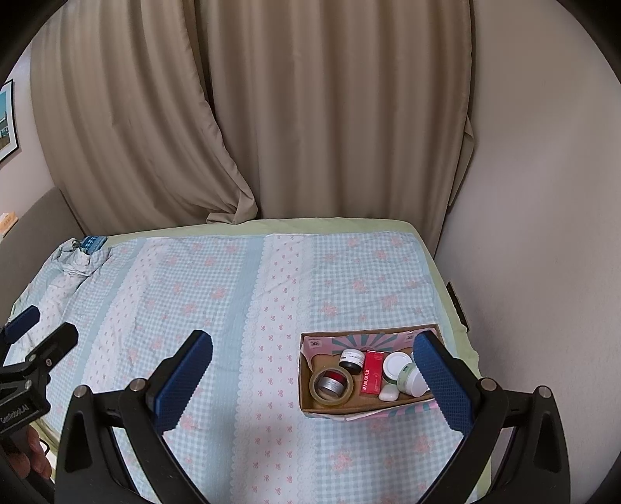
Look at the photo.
- range to the surface at (x=332, y=311): 25.3 in
- the surface at (x=265, y=176) camera depth: 34.5 in
- 3D distance between the surface at (x=163, y=210) and the surface at (x=197, y=441): 39.4 in
- depth to the surface at (x=373, y=109): 27.1 in
- z offset the surface at (x=163, y=210) from the surface at (x=495, y=254): 14.9 in
- depth at the surface at (x=470, y=251): 29.5 in
- distance camera to the surface at (x=197, y=441): 15.3 in
